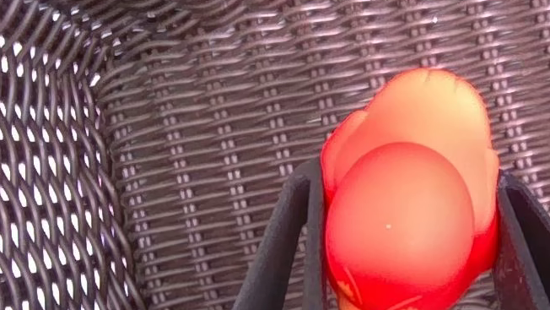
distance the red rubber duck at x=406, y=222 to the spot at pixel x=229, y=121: 135 millimetres
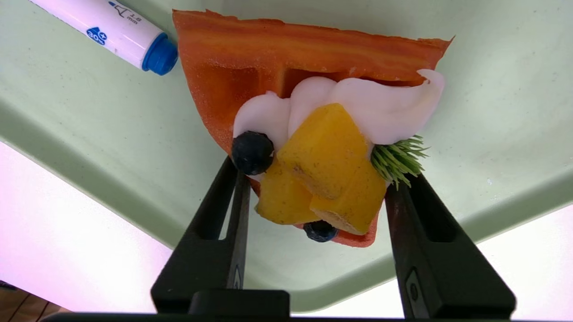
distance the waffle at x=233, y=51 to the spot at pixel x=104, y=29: 44 millimetres
